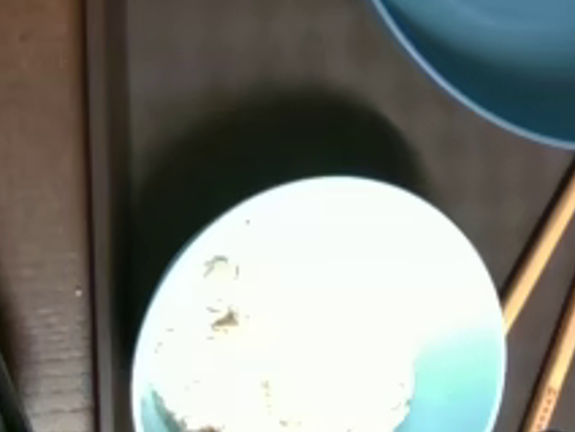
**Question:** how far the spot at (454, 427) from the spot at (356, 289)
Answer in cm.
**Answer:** approx. 5.5 cm

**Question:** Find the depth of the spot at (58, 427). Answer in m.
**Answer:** approx. 0.290 m

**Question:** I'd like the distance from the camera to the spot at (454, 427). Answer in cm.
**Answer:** approx. 29.6 cm

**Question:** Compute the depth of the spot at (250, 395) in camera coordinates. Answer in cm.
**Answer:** approx. 29.5 cm

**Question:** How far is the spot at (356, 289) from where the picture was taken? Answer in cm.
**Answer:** approx. 30.4 cm

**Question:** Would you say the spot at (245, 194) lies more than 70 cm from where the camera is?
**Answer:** no

